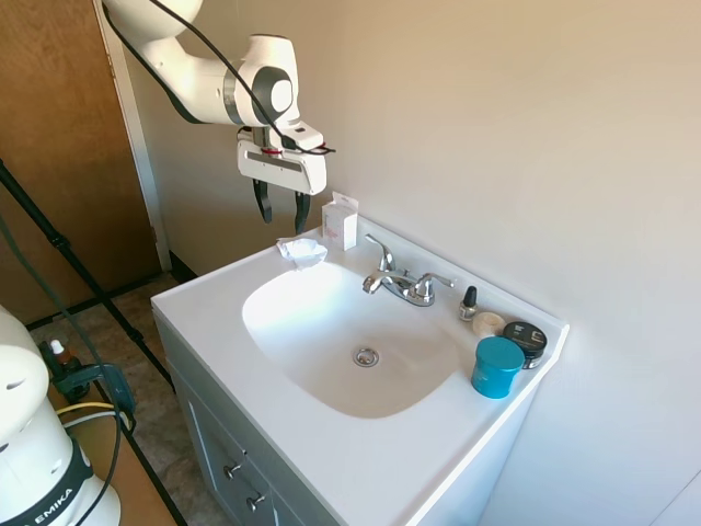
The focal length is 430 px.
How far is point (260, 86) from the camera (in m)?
0.623
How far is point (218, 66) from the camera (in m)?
0.642
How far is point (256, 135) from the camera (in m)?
0.754
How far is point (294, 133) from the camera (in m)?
0.745
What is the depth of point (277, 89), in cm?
64.9
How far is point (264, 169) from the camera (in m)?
0.818
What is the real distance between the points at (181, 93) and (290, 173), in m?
0.220
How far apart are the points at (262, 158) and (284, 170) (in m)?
0.059
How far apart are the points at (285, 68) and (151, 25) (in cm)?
27.1
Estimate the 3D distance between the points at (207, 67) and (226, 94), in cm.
5.8
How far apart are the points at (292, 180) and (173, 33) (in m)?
0.342
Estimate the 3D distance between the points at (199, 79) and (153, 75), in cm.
6.5
